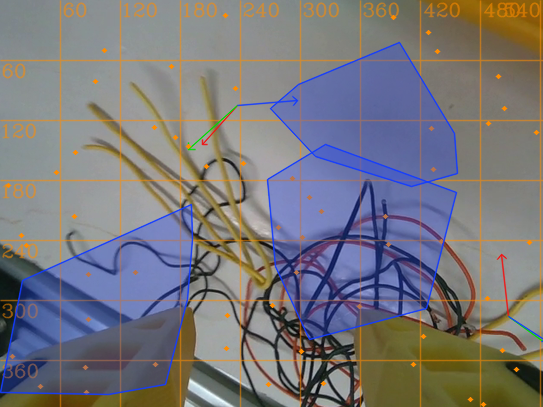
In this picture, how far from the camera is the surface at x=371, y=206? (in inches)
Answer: 6.7 inches
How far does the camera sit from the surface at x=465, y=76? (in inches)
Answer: 5.9 inches
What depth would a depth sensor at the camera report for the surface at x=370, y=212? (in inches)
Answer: 6.8 inches
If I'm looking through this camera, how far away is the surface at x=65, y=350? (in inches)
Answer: 2.6 inches
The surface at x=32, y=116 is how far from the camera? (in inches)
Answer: 8.4 inches
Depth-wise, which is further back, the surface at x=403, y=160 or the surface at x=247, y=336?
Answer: the surface at x=247, y=336
